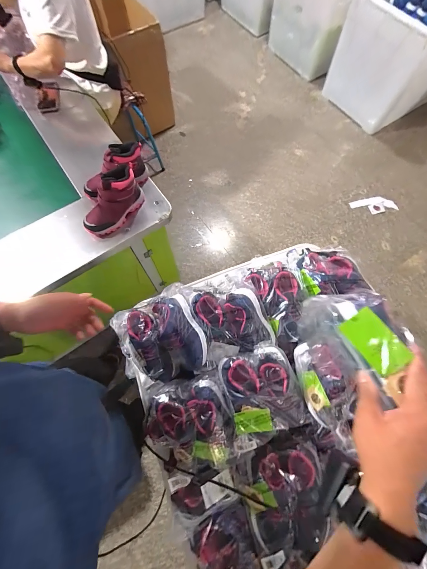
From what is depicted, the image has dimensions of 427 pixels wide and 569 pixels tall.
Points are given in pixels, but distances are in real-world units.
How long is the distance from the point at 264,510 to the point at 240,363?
33.2 centimetres

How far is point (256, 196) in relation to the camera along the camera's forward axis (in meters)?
1.722

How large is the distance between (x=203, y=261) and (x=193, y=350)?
1049mm

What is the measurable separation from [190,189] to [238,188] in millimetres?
338

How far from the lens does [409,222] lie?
168.0 centimetres

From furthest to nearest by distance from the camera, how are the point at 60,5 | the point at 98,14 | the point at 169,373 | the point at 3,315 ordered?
the point at 98,14 > the point at 60,5 > the point at 169,373 > the point at 3,315

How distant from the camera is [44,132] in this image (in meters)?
1.084

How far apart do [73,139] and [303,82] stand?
2060 millimetres

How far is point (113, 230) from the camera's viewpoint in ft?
2.693

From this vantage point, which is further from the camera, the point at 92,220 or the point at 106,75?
the point at 106,75

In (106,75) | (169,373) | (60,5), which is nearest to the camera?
(169,373)

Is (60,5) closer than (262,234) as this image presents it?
Yes

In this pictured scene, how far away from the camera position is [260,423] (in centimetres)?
53.9

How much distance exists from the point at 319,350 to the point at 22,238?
3.084 ft

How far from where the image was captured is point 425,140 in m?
1.906

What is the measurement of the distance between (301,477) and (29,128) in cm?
157.0

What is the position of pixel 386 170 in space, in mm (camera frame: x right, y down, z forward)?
(1270, -841, 1820)

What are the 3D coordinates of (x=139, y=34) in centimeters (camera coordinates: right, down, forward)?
(-40.0, -134.4, 133.2)

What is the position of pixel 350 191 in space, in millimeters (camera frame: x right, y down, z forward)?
(977, -659, 1761)

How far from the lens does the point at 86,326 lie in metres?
0.513

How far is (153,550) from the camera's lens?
1.139 m

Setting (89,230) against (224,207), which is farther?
(224,207)

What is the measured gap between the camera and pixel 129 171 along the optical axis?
75.8 cm
